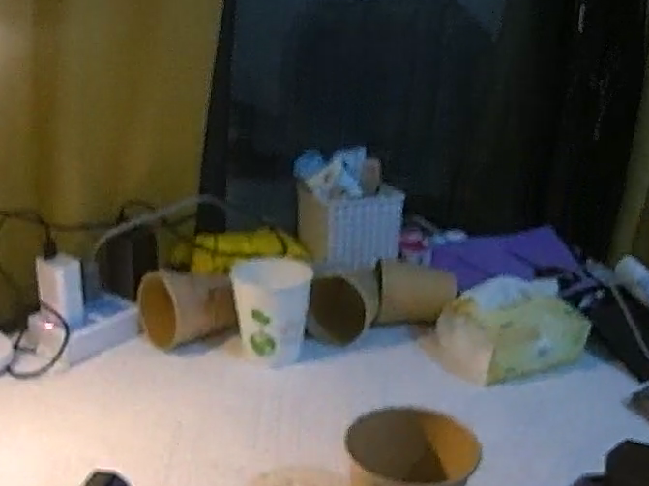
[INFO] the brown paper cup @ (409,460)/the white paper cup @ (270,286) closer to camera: brown paper cup
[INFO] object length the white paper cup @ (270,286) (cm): 9.8
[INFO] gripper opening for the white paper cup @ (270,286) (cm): 6.0
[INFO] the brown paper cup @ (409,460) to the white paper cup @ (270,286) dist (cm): 24.5
